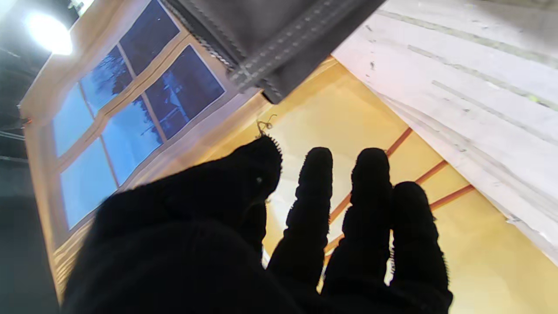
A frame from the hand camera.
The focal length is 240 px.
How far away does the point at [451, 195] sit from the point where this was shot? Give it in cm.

45.1 cm.

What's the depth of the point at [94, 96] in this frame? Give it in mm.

802 mm.

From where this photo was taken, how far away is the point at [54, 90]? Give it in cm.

90.3 cm.

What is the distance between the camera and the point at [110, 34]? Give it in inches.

34.8 in.

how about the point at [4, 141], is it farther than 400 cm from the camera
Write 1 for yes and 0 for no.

0

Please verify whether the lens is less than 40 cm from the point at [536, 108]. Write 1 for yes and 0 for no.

1

